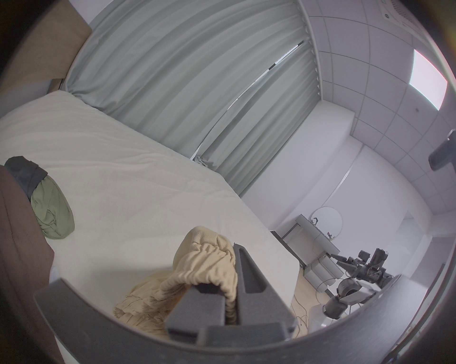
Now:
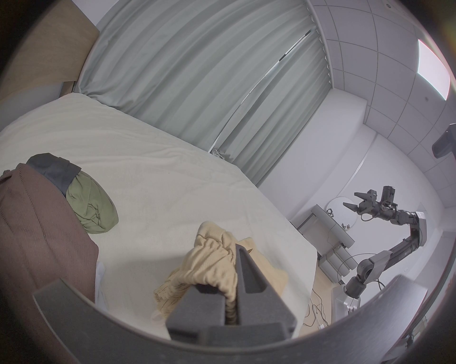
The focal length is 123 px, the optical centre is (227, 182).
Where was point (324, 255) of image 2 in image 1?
[309, 264]
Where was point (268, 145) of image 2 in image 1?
[254, 154]
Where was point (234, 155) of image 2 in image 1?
[217, 163]
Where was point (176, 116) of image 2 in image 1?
[159, 120]
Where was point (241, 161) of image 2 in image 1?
[225, 169]
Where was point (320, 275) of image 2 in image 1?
[305, 285]
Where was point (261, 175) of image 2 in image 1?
[245, 184]
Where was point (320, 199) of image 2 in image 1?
[305, 209]
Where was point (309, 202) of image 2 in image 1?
[293, 212]
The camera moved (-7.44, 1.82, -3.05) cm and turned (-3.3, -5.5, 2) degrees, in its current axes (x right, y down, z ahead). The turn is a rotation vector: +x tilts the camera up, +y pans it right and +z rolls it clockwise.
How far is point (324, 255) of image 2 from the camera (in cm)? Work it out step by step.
Match in image 1: (309, 264)
Lens distortion: too large to triangulate
Depth by eye ≈ 181.6 cm
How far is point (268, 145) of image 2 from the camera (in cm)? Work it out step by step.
Match in image 1: (254, 154)
Lens distortion: small
Without the rotation = (254, 154) rotated by (3.3, 5.5, -2) degrees = (266, 144)
Disparity in x = 266 - 268 = -2 px, too small to triangulate
Depth by eye ≈ 179.2 cm
